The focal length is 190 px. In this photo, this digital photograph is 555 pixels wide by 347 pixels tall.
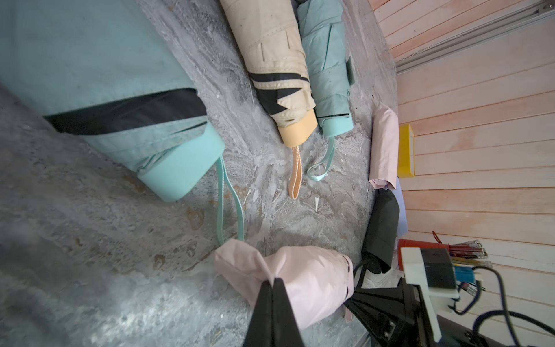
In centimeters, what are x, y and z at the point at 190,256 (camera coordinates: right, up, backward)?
(-5.7, -5.2, -13.7)

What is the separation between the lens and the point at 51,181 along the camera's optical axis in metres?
0.092

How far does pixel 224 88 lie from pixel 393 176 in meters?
0.378

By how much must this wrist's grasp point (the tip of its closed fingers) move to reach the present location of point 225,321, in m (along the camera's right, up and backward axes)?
(-0.037, -0.056, -0.058)

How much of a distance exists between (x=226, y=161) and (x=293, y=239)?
0.377 ft

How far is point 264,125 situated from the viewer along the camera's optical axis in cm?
19.7

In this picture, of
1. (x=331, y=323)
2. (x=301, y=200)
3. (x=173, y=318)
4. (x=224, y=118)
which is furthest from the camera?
(x=331, y=323)

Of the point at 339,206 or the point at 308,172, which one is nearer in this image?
the point at 308,172

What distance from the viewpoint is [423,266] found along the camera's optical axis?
8.34 inches

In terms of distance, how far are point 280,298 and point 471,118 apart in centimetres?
84.7

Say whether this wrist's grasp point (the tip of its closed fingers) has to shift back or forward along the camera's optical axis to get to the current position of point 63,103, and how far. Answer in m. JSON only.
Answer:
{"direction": "back", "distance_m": 0.018}

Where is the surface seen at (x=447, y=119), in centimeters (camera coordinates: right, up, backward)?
(58.5, 18.3, -64.8)

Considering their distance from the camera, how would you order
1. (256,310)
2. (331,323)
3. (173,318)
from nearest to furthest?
1. (256,310)
2. (173,318)
3. (331,323)

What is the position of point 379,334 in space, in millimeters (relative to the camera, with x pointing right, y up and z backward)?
(138, -189, -250)

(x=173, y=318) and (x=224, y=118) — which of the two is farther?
(x=224, y=118)

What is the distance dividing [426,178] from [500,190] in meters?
0.171

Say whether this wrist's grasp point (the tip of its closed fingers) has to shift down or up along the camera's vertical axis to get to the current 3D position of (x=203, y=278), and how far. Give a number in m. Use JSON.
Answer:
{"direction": "down", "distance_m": 0.019}

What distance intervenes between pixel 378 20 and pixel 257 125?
62.9 cm

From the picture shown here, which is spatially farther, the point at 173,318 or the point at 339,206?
the point at 339,206

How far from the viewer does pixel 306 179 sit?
0.810ft

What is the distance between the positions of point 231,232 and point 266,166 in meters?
0.069

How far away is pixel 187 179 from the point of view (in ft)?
0.372

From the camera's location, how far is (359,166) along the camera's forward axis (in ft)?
1.241

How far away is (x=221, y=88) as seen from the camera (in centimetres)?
16.3

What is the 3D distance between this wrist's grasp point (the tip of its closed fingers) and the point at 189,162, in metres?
0.078

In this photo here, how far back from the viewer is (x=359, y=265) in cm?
33.5

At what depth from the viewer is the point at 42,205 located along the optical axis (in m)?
0.090
